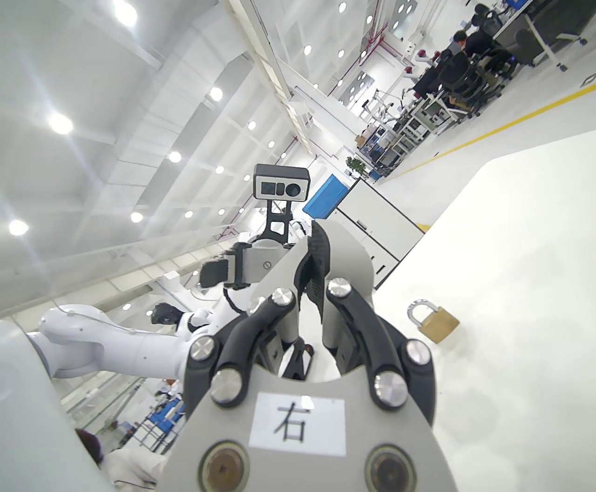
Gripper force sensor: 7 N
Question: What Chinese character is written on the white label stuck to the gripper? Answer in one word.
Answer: 右

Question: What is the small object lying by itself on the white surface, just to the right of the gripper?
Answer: It is a padlock with a silver shackle.

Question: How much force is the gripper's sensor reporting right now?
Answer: The gripper force sensor reports 7 N.

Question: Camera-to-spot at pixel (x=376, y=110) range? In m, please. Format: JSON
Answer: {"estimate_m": 6.16}

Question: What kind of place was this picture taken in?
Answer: It looks like a large indoor workshop or lab with many ceiling lights.

